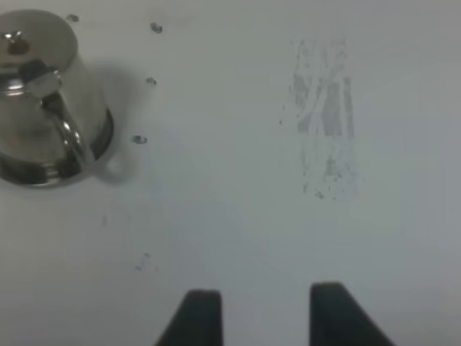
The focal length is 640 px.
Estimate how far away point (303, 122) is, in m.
0.481
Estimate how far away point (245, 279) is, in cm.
39.8
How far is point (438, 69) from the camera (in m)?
0.512
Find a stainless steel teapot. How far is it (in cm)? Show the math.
Position in the image: (47, 123)
Edge pixels: (14, 11), (59, 182)
Span in the image = sqrt((59 - 14)^2 + (182 - 11)^2) = 177 px
Physical span ≈ 11.8 cm
Distance = focal length * physical span / span in the image = 640 * 11.8 / 177 = 42.7 cm
